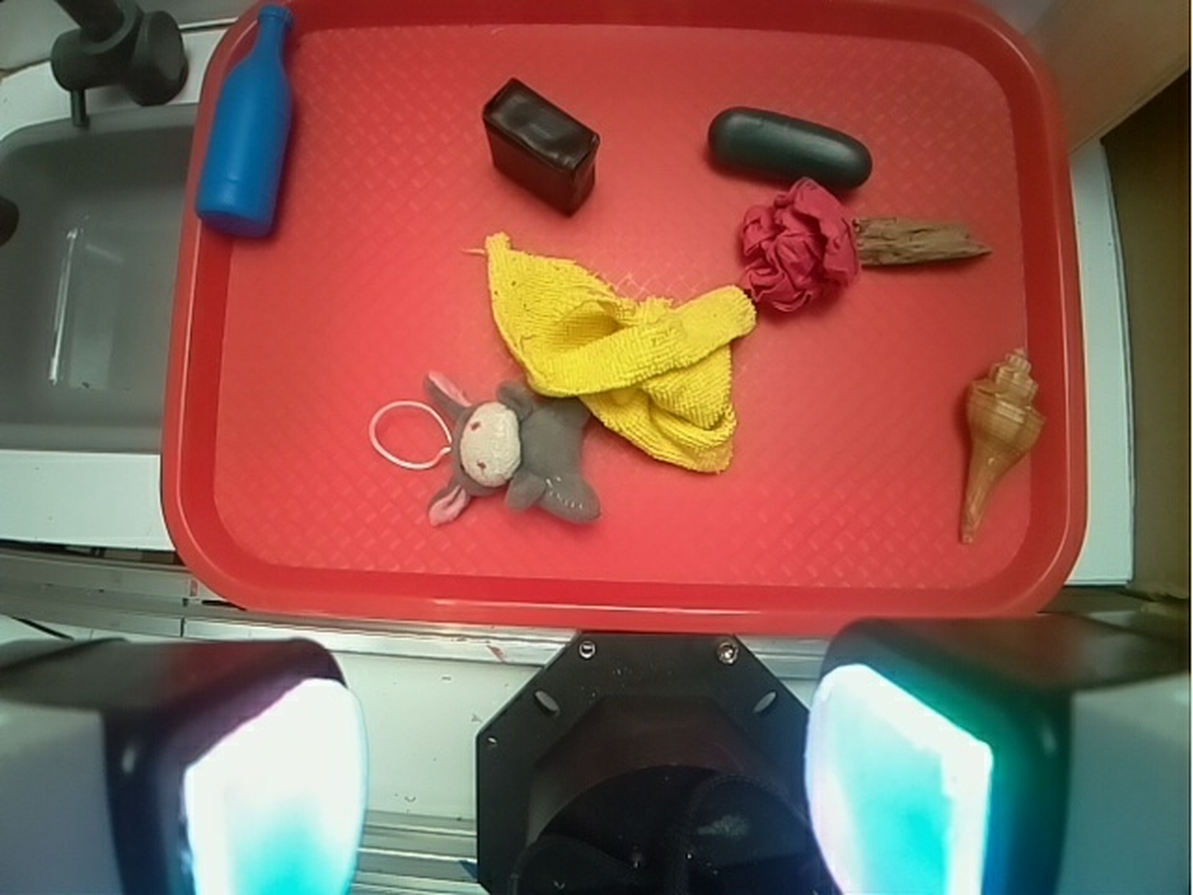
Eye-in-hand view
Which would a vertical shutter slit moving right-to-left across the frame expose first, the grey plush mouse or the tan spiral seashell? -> the tan spiral seashell
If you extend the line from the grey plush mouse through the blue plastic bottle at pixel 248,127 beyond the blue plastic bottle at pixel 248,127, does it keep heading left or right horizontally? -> left
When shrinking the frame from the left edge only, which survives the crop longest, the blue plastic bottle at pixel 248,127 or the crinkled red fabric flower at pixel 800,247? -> the crinkled red fabric flower
